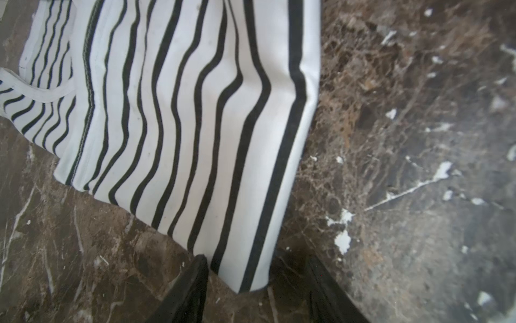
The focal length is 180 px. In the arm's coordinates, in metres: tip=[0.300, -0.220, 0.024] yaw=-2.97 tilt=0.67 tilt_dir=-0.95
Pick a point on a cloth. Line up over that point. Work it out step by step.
Cloth: pixel (172, 119)
Where the gripper would land: (260, 258)
Error right in the image ~ -0.061 m
Error up in the image ~ 0.081 m
Image right, in the arm's axes = (cos(yaw), sin(yaw)) = (cos(-2.97), sin(-2.97)) = (-0.985, -0.171)
Image up, in the arm's axes = (-sin(yaw), cos(yaw)) = (0.171, -0.985)
Move = error right * image right + error up * image up = -0.061 * (-0.985, -0.171) + 0.081 * (0.171, -0.985) = (0.074, -0.069) m
New position = tip + move = (0.300, -0.220) + (0.074, -0.069) = (0.374, -0.289) m
Distance to move = sqrt(0.074**2 + (-0.069)**2) = 0.101 m
Lined up before moving (within 0.02 m)? 0.101 >= 0.02, so no
